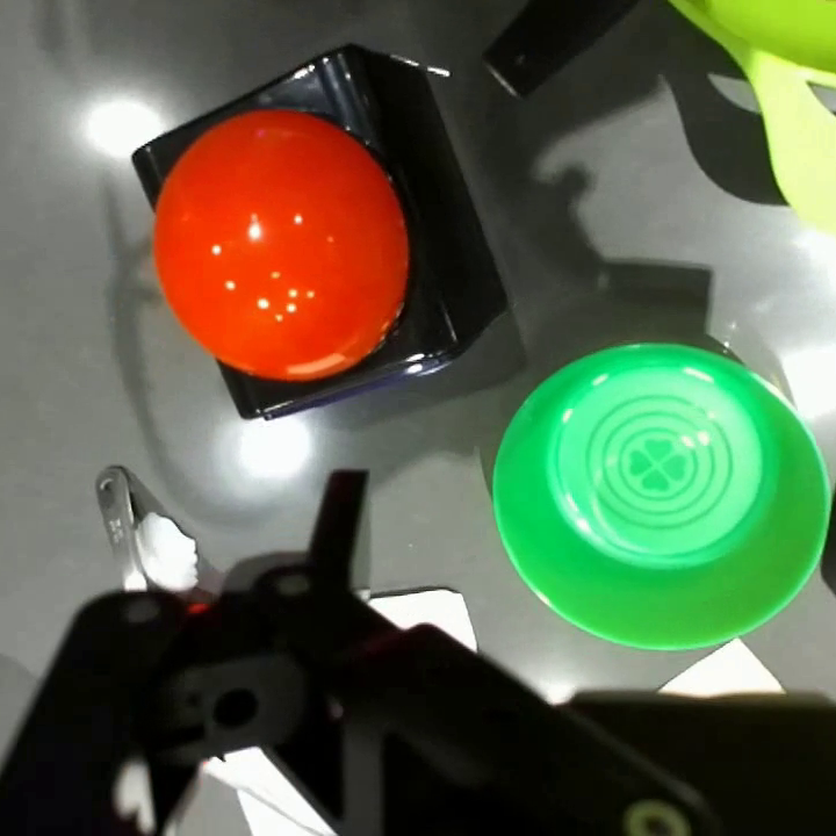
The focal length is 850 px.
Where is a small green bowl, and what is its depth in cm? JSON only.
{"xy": [658, 480], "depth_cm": 35.1}
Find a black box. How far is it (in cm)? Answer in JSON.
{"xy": [359, 88], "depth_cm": 27.3}
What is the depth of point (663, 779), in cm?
7.4
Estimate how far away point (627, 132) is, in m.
0.324
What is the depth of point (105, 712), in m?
0.090
